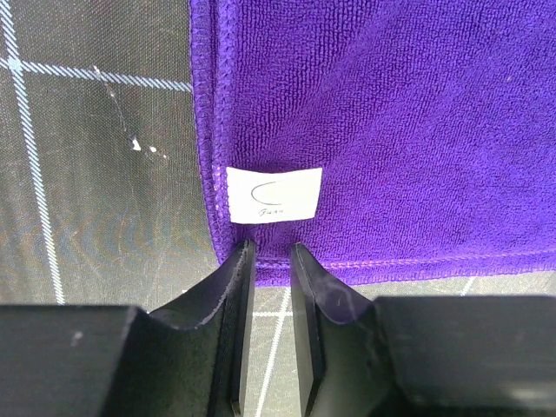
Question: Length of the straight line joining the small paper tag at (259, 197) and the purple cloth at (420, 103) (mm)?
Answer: 71 millimeters

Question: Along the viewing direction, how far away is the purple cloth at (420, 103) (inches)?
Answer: 5.0 inches

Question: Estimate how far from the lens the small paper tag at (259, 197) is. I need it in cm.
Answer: 13.6 centimeters

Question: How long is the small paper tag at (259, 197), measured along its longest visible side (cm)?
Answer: 3.7 centimeters

